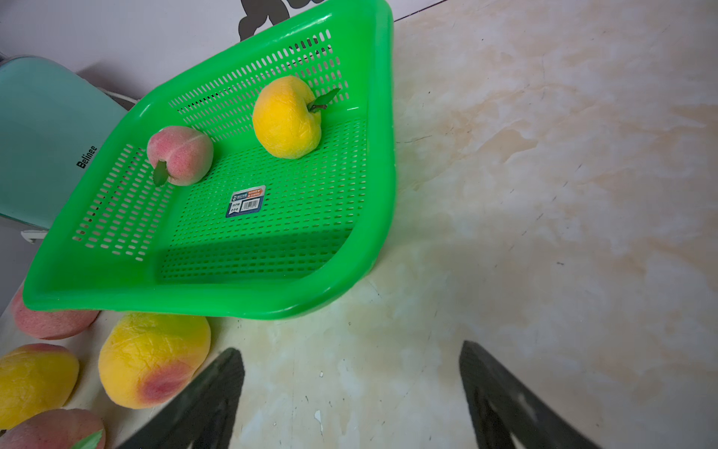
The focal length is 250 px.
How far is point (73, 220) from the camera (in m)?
0.278
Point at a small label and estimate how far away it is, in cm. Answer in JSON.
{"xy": [245, 203], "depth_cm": 30.8}
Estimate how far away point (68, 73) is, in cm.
43.5
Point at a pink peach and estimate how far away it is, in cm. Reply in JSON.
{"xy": [178, 145], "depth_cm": 32.7}
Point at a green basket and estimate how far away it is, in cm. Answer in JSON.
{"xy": [146, 248], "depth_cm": 32.2}
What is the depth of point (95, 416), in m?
0.248
